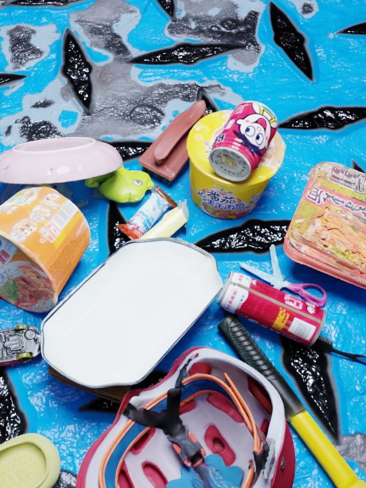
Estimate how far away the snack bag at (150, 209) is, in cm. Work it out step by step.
Edge pixels: (167, 194), (127, 235)
Physical span parallel to the image plane ≈ 8.5 cm
Span in pixels = √((167 - 127)² + (235 - 194)²) = 57 px
Focal length ≈ 620 px
Depth = focal length · physical span / span in pixels = 620 · 8.5 / 57 = 92.5 cm
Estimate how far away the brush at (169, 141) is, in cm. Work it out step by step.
Edge pixels: (203, 100), (143, 167)
Physical span parallel to the image plane ≈ 14.1 cm
Span in pixels = √((203 - 143)² + (167 - 100)²) = 90 px
Depth = focal length · physical span / span in pixels = 620 · 14.1 / 90 = 97.1 cm
